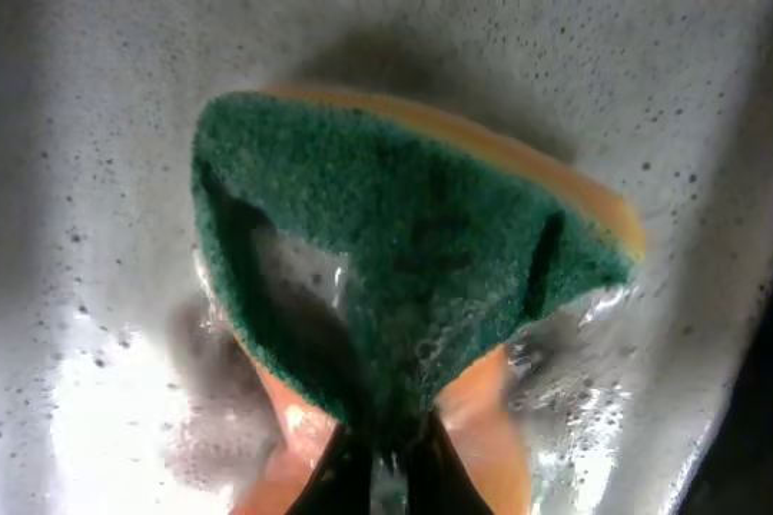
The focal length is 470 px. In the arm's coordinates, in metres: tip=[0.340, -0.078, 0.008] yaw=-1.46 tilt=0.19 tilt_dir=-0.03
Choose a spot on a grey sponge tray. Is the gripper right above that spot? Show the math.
Grey sponge tray: at (52, 374)
Going straight down, the gripper lands at: (389, 390)
Offset right in the image ≈ -0.076 m
Offset up in the image ≈ 0.004 m
Image right, in the arm's axes = (cos(yaw), sin(yaw)) = (cos(-1.46), sin(-1.46)) = (0.111, -0.994)
Image up, in the arm's axes = (-sin(yaw), cos(yaw)) = (0.994, 0.111)
Move = offset right × image right + offset up × image up = -0.076 × (0.111, -0.994) + 0.004 × (0.994, 0.111) = (-0.004, 0.076) m
Goal = tip + move = (0.340, -0.078) + (-0.004, 0.076) = (0.336, -0.002) m
Length of the move = √((-0.004)² + 0.076²) = 0.076 m
Lined up (within 0.02 m)? 0.076 ≥ 0.02, so no
